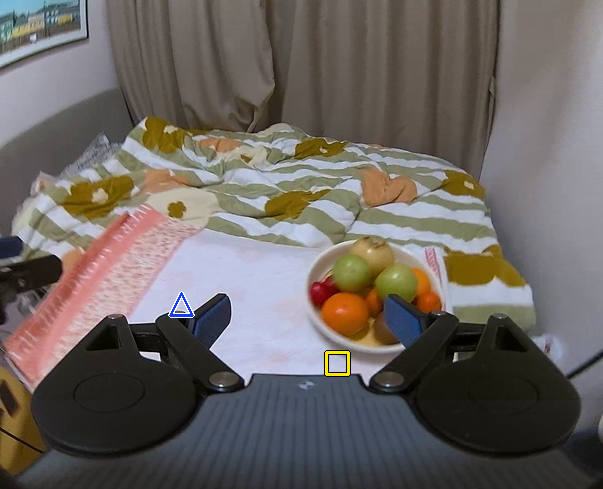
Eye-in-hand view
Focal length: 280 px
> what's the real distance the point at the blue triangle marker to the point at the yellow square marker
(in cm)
24.4 centimeters
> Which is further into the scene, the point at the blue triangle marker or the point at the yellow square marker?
the point at the blue triangle marker
